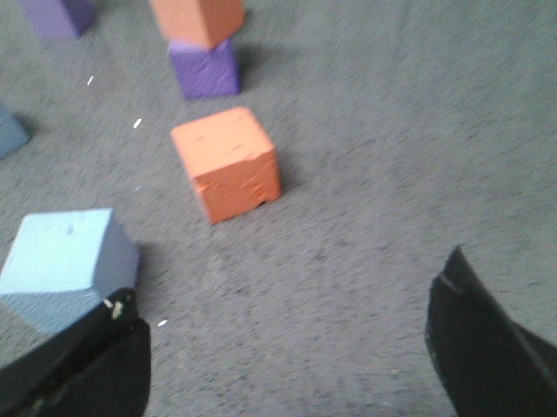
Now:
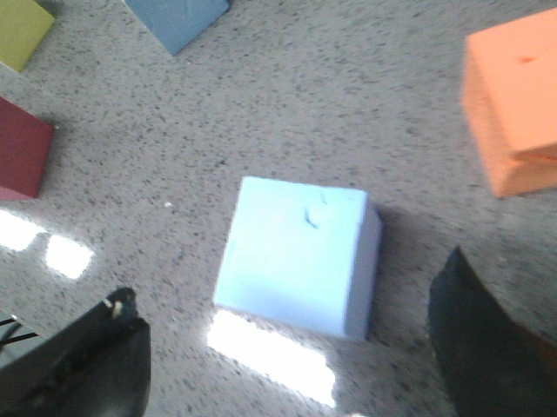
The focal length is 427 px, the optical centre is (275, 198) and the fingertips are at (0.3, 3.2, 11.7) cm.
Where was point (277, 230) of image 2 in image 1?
[46, 241]
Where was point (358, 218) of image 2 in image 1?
[104, 225]
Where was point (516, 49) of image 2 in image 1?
[193, 134]
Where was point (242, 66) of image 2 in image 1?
[38, 174]
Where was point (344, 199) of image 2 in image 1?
[96, 216]
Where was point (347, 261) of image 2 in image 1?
[95, 247]
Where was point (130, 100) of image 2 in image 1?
out of view
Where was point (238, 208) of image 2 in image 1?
[19, 235]
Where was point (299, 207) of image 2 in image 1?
[64, 226]
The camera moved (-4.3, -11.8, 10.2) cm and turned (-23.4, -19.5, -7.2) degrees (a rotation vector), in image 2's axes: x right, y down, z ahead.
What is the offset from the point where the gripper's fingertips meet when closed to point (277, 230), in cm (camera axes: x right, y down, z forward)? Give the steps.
Same point in image 1: (46, 241)
Lens distortion: small
Corrected for the turn = (46, 241) rotated by (23.4, 19.5, 7.2) degrees = (211, 47)
Disparity in y = 47 - 230 = -183 px
Pixels from centre = 47 - 198 = -151 px
Depth = (focal length × move down - pixels from centre × move ahead) / disparity = (427 × (-11.8) - (-151) × 10.2) / (-183) = (-5038.6 - (-1540.2)) / (-183) = -3498.4 / (-183) = 19.1 cm
Right of the camera = (x - centre x) × depth / focal length = (277 - 275) × 19.1 / 427 = 0.1 cm
Down from the camera = (y - centre y) × depth / focal length = (230 - 198) × 19.1 / 427 = 1.4 cm
Offset = (right, down, depth) - fingertips = (0.1, 1.4, 19.1) - (0.3, 3.2, 11.7) = (-0.2, -1.8, 7.4) cm
Is that point where the fingertips would close? no
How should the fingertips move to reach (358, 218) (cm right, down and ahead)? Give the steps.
Same point in image 1: (104, 225)
Lens distortion: small
Corrected for the turn = (104, 225) rotated by (23.4, 19.5, 7.2) degrees = (263, 35)
Disparity in y = 35 - 218 = -183 px
Pixels from centre = 35 - 198 = -163 px
Depth = (focal length × move down - pixels from centre × move ahead) / disparity = (427 × (-11.8) - (-163) × 10.2) / (-183) = (-5038.6 - (-1662.6)) / (-183) = -3376 / (-183) = 18.4 cm
Right of the camera = (x - centre x) × depth / focal length = (358 - 275) × 18.4 / 427 = 3.6 cm
Down from the camera = (y - centre y) × depth / focal length = (218 - 198) × 18.4 / 427 = 0.9 cm
Offset = (right, down, depth) - fingertips = (3.6, 0.9, 18.4) - (0.3, 3.2, 11.7) = (3.3, -2.3, 6.7) cm
Is that point where the fingertips would close? no
